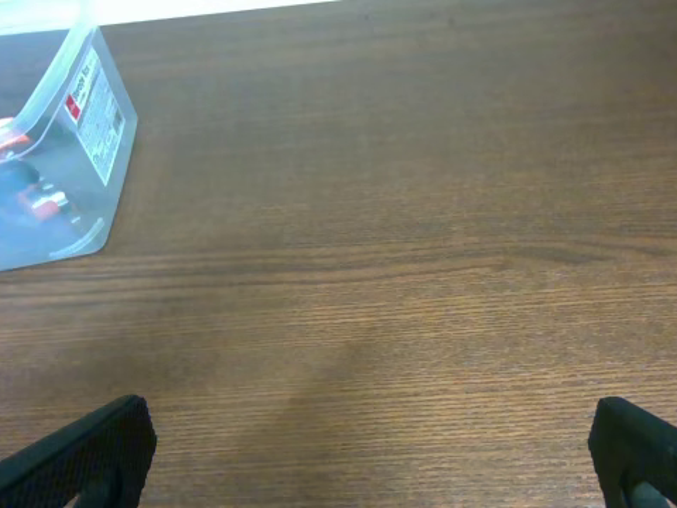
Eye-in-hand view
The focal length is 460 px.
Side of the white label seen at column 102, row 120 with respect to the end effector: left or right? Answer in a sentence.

The side of the gripper that the white label seen at column 102, row 120 is on is the left.

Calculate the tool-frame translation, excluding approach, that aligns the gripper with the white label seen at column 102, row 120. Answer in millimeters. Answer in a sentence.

It's 186 millimeters to the left and 24 millimeters up in the gripper's frame.

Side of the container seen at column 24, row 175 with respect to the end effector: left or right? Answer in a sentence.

The side of the gripper that the container seen at column 24, row 175 is on is the left.

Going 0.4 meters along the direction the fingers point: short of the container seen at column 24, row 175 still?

No

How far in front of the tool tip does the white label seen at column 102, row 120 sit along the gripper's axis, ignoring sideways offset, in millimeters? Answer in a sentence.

The white label seen at column 102, row 120 lies ahead of the gripper tips, along the gripper axis, by 249 millimeters.

